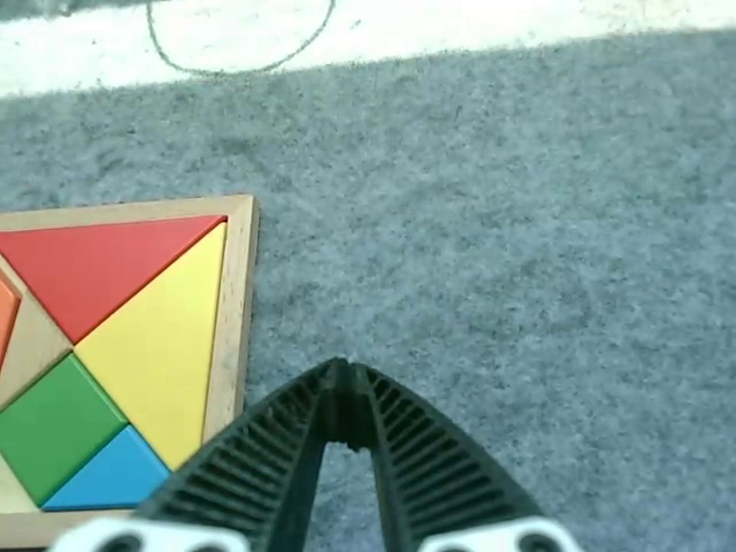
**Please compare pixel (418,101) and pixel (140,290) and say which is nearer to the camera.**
pixel (140,290)

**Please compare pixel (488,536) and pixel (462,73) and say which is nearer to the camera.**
pixel (488,536)

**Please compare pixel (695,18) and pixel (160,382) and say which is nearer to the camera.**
pixel (160,382)

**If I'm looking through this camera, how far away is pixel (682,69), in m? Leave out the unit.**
0.217

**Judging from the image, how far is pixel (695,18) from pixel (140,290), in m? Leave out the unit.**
0.258

